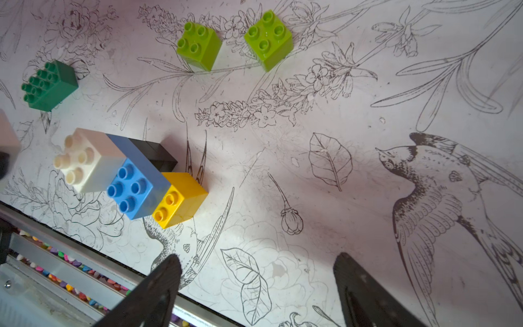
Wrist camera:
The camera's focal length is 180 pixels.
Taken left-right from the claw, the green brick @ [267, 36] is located 8 millimetres right.
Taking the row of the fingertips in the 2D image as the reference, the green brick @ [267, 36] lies above it.
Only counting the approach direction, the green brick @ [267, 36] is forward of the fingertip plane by 123 millimetres.
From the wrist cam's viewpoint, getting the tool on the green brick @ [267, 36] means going up.
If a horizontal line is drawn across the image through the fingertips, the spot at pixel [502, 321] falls below it.
